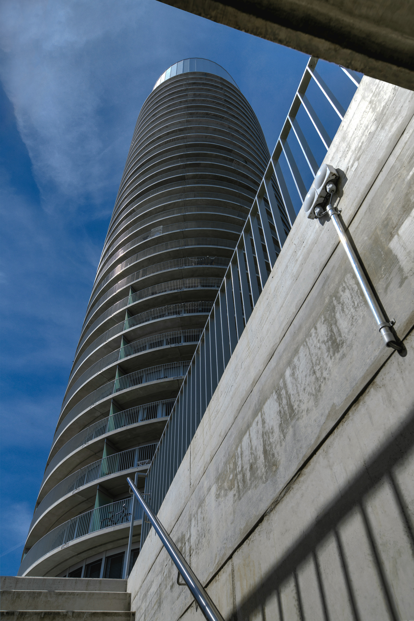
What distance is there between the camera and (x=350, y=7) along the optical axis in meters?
1.27

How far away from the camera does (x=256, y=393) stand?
3391 mm

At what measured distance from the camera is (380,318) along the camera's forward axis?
80.1 inches

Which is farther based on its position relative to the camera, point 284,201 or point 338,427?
point 284,201

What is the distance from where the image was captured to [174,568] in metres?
4.43

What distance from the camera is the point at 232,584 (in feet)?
10.3

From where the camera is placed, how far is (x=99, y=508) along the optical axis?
1644cm

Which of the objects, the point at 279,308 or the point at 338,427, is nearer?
the point at 338,427

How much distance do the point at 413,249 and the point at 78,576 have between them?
65.2 feet

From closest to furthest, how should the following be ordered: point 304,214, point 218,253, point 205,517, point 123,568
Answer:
point 304,214
point 205,517
point 123,568
point 218,253

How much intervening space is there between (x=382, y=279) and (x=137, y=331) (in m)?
20.8

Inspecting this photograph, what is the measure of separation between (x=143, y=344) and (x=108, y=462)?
252 inches

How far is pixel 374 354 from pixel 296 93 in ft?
9.73

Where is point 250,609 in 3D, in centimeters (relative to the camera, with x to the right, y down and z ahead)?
(28, 190, 276)

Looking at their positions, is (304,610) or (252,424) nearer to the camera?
(304,610)

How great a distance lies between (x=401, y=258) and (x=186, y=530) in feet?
12.3

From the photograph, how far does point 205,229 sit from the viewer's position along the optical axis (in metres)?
25.7

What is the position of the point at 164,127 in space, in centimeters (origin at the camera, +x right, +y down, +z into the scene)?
(-367, -1575, 3728)

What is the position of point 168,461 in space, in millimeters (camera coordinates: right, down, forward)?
(-564, 2219, 6371)

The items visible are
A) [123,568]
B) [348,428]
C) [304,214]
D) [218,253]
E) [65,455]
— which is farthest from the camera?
[218,253]

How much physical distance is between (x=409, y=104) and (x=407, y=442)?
1666mm

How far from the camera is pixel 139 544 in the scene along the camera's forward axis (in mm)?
8531

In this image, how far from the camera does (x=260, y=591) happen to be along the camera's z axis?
2680mm
